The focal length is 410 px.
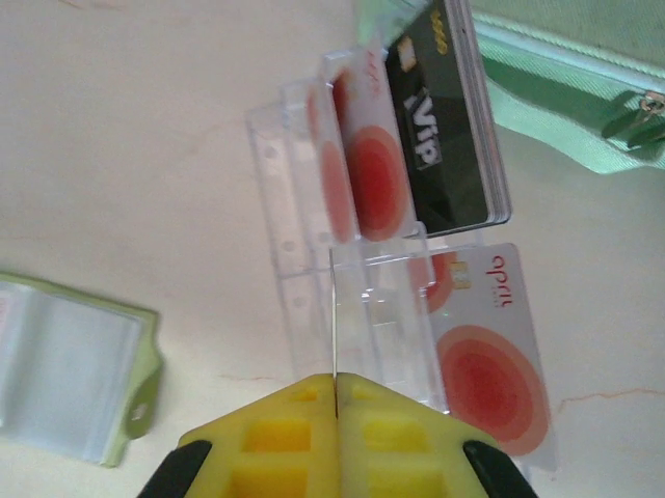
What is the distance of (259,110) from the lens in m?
0.265

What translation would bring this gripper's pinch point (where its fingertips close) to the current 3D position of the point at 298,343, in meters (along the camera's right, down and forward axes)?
(-0.022, 0.027, 0.169)

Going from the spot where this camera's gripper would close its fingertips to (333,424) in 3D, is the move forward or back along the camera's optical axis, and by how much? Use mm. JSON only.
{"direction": "back", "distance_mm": 25}

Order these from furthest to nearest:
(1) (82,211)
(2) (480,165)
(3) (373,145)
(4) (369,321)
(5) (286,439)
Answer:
1. (1) (82,211)
2. (4) (369,321)
3. (3) (373,145)
4. (2) (480,165)
5. (5) (286,439)

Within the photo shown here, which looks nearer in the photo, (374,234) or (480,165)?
(480,165)

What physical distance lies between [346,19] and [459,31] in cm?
14.1

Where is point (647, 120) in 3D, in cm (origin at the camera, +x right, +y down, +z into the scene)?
(15.1, -6.1, 19.3)

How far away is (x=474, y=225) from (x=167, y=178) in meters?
0.200

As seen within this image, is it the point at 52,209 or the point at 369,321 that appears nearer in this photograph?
the point at 369,321

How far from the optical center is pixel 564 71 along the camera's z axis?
182 millimetres

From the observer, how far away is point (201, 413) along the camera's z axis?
26.6 cm

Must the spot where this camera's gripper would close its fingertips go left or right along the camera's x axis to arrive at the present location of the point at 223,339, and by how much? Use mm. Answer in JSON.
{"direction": "left", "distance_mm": 71}

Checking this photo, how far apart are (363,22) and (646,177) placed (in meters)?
0.202

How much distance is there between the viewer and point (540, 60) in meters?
0.181

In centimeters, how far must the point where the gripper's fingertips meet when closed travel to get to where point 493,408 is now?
10.6

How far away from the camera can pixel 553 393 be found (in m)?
0.253

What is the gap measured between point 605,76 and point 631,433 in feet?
0.702

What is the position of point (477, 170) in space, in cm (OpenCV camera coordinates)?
(5.5, -2.9, 15.2)

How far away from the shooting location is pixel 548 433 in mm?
153

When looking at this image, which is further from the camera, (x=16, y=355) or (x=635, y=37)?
(x=16, y=355)

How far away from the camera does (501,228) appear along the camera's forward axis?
0.257 metres

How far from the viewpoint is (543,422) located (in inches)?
6.07

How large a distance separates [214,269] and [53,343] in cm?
11.9

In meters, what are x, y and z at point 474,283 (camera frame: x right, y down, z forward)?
(0.060, 0.015, 0.171)

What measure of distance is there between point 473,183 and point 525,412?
0.303ft

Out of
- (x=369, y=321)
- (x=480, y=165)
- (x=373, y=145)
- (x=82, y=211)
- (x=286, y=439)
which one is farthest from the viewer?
(x=82, y=211)

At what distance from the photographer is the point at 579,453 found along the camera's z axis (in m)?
0.251
